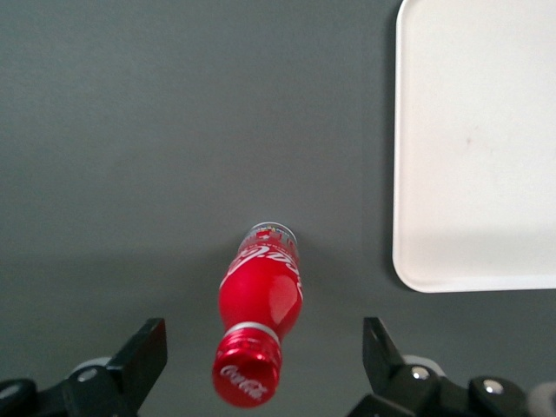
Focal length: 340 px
Q1. Specify the displacement of the fingertips to the cap at (x=247, y=374), resolved along the gripper's left-right, up-down and forward-back axes.
A1. left 0.004 m, down 0.009 m, back 0.025 m

Q2. How do I get my jaws over to the bottle at (x=259, y=315)? Need all three directions.
A2. left 0.001 m, up 0.001 m, forward 0.007 m

